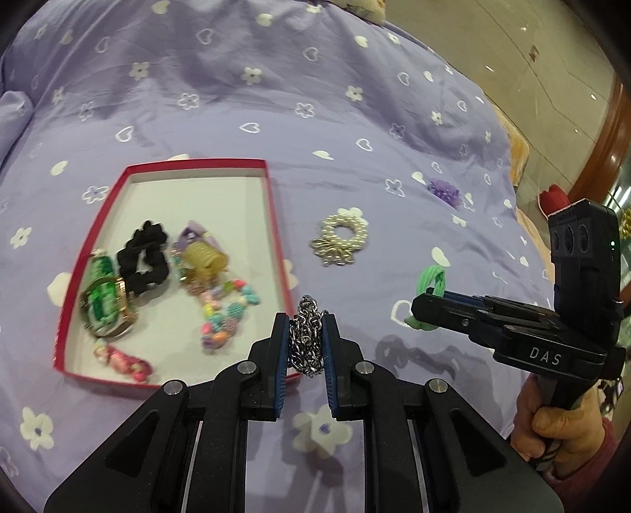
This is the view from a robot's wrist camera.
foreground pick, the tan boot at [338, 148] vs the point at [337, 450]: No tan boot visible.
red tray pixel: [268, 206]
